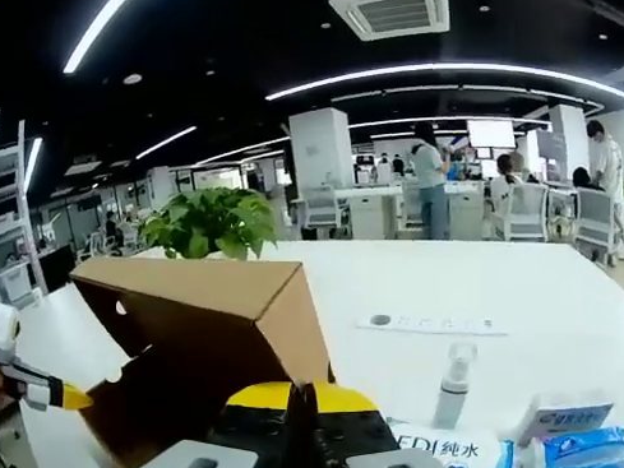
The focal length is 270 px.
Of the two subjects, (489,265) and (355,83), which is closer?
(489,265)

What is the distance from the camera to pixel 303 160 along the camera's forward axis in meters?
5.36

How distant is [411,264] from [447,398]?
583mm

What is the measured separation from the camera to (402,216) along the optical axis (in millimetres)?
3043

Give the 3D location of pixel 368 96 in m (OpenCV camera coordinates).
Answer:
(1.122, -2.760, 4.807)

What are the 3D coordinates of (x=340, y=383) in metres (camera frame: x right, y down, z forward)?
(0.041, 0.209, 0.338)

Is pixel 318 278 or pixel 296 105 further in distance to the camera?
pixel 296 105

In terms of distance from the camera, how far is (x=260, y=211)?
714mm

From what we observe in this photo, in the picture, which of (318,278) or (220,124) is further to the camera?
(220,124)

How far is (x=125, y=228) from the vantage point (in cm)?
425.0

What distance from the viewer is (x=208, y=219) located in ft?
2.06

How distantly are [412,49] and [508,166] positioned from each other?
6.332ft

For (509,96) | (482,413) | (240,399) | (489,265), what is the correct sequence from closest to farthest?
1. (240,399)
2. (482,413)
3. (489,265)
4. (509,96)

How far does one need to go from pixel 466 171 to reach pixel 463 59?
2.38 metres

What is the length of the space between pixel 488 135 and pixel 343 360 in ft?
10.72

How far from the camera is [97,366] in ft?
1.24

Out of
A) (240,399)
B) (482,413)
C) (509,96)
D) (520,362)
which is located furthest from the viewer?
(509,96)

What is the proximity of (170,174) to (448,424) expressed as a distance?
6281 millimetres

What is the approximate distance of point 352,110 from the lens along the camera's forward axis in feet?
17.96

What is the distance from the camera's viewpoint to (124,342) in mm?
268

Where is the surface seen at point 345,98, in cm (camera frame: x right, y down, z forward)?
(67.2, -271.7, 490.0)

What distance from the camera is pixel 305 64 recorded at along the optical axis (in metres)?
3.12

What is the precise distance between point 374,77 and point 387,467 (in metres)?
4.99
